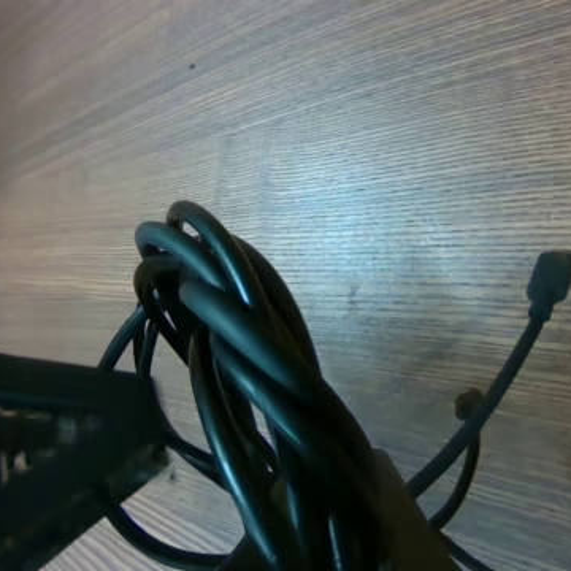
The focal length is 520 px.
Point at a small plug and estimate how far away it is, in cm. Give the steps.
Position in the image: (557, 262)
Opposite edges: (537, 318), (561, 252)
Apparent size = √((561 − 537)² + (318 − 252)²) = 70 px
Physical size ≈ 2.5 cm
Depth = focal length × physical size / apparent size = 520 × 2.5 / 70 = 18.6 cm
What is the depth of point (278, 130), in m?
0.278
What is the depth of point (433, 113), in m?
0.221
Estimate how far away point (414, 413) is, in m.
0.210
